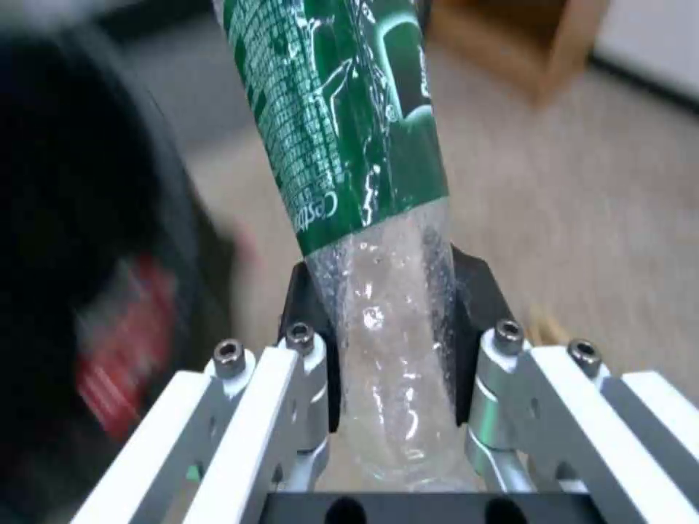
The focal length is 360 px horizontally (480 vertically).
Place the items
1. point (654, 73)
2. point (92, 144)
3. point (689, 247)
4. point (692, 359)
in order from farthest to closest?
point (654, 73)
point (689, 247)
point (692, 359)
point (92, 144)

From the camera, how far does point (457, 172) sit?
2.764 feet

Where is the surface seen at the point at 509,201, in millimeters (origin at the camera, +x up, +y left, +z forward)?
(104, -359, 796)

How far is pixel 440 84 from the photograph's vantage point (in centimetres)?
106.3

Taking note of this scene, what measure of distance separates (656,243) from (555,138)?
30.7 centimetres

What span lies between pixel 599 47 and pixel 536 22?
0.656ft

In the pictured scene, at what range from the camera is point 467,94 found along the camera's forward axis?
3.399 ft

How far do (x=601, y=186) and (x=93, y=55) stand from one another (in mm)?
976

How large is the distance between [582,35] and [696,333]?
652 millimetres

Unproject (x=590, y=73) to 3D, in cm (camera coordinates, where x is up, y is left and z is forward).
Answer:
(46.1, -77.4, 113.4)

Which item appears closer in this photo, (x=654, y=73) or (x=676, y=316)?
(x=676, y=316)

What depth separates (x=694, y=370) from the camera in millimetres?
590

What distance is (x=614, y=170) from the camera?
87.3cm

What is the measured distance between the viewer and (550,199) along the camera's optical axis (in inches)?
31.68

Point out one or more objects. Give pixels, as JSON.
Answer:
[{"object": "clear bottle", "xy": [385, 380]}]

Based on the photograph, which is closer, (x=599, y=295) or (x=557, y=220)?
(x=599, y=295)

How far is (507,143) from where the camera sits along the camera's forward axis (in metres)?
0.916

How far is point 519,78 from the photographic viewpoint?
3.275 ft
